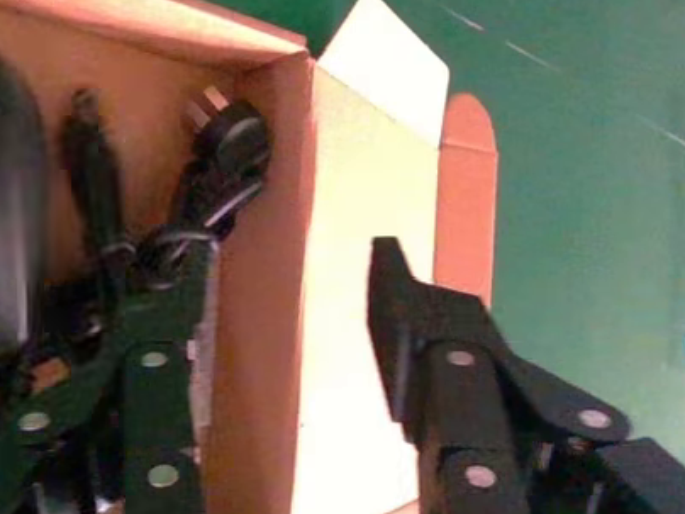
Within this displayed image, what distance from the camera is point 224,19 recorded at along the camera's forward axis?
28.7 centimetres

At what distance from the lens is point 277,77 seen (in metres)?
0.326

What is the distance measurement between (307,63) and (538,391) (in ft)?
0.760

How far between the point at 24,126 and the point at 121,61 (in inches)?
2.76

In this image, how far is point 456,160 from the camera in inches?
18.56

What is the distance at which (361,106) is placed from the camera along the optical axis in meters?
0.362

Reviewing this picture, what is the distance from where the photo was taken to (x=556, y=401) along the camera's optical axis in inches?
4.46

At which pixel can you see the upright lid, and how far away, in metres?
(333, 284), 0.350 metres

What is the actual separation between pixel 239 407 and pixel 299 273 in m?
0.067

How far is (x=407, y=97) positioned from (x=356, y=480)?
201 mm

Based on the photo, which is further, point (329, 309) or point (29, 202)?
point (329, 309)

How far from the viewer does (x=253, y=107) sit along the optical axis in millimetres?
327

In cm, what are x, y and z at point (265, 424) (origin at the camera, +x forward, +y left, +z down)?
(32.1, 3.4, 7.3)

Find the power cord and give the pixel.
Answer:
(182, 224)

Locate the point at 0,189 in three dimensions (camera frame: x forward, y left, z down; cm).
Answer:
(24.7, 12.0, -2.4)

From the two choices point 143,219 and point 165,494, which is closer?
point 165,494

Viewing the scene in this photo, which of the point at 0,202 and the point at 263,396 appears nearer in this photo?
the point at 0,202

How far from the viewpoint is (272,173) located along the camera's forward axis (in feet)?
1.069

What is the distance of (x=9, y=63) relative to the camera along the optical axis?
0.859ft
